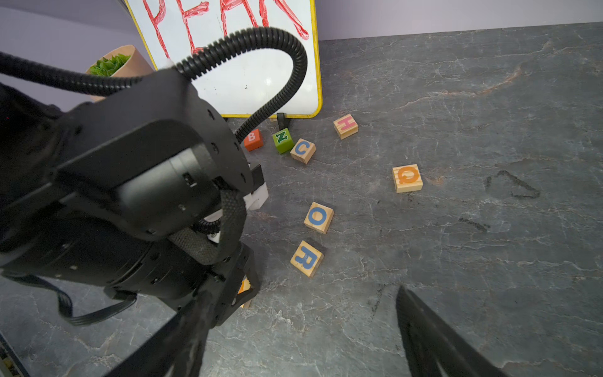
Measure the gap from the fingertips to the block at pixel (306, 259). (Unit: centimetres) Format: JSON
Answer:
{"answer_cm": 16.3}
